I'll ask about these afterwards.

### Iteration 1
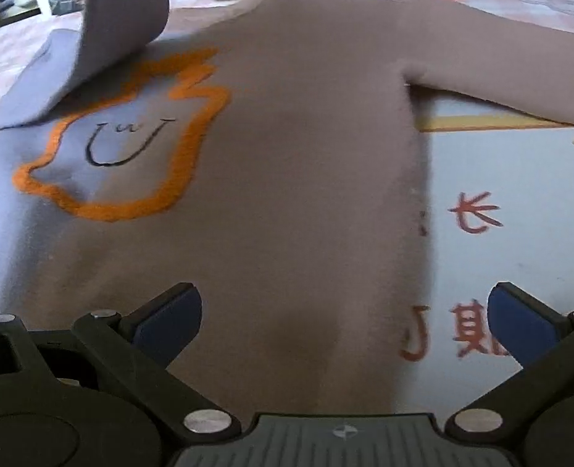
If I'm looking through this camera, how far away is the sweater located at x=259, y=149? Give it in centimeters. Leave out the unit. 25.9
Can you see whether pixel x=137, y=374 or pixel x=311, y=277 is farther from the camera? pixel x=311, y=277

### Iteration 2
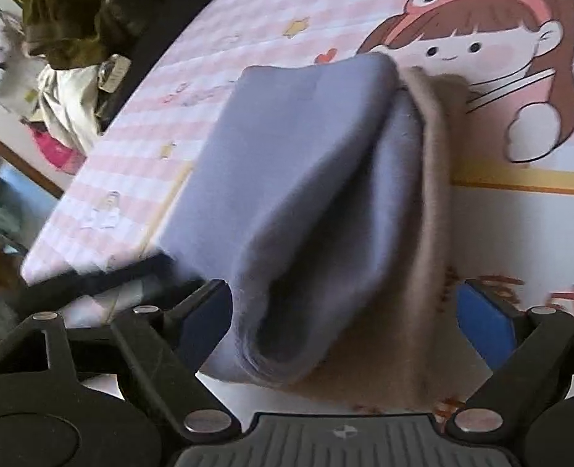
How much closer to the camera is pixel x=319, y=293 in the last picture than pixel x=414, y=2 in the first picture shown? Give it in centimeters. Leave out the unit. 11.7
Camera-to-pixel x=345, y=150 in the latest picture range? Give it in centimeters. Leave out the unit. 23.6
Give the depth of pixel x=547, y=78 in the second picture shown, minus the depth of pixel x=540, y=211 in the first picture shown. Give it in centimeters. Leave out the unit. 3.8
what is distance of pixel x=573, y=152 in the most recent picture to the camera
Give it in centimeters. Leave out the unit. 20.6
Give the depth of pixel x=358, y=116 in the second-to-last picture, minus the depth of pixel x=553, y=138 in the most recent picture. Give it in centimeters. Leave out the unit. 3.9
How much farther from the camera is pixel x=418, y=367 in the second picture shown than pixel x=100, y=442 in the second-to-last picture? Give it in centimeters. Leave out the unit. 14.7
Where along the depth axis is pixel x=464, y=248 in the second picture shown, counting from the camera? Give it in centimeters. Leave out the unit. 22.5
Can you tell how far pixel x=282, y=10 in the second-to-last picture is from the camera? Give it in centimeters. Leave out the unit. 37.0
